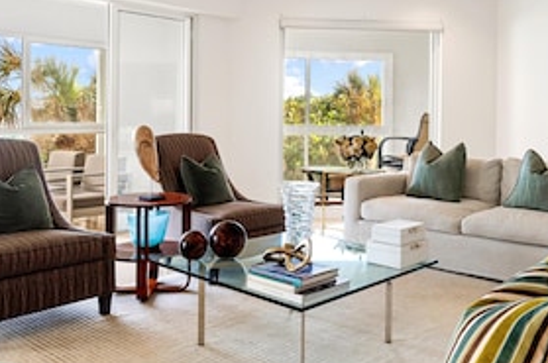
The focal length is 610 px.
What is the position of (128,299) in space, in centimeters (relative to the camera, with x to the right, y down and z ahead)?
(-87, 70, 388)

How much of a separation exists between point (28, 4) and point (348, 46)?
3709 mm

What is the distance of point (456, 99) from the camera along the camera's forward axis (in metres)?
6.33

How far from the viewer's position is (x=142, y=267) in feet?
12.5

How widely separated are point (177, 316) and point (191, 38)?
3338 mm

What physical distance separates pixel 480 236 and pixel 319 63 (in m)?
3.81

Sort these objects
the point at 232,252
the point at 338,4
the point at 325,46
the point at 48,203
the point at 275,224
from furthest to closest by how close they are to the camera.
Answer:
the point at 325,46, the point at 338,4, the point at 275,224, the point at 48,203, the point at 232,252

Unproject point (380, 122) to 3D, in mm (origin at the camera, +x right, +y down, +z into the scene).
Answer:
(1370, -767, 7700)

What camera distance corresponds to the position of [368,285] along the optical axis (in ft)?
9.22

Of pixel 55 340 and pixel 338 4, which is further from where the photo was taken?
pixel 338 4

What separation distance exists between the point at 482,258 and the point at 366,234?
3.08 ft

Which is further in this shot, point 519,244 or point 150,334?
point 519,244

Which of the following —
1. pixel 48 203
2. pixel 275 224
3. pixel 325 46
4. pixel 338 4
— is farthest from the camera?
pixel 325 46

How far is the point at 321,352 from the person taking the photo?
9.95ft

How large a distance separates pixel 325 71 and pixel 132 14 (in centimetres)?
267

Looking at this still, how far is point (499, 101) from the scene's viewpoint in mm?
6370

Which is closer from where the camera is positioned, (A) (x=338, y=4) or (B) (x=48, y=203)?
(B) (x=48, y=203)

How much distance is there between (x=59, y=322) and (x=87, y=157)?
2.65 meters

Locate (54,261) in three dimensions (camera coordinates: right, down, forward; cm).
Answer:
(-112, 40, 328)

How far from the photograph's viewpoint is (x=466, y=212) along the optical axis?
4423mm

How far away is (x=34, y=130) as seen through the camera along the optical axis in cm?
600

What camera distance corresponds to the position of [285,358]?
296 cm

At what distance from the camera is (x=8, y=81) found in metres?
6.49
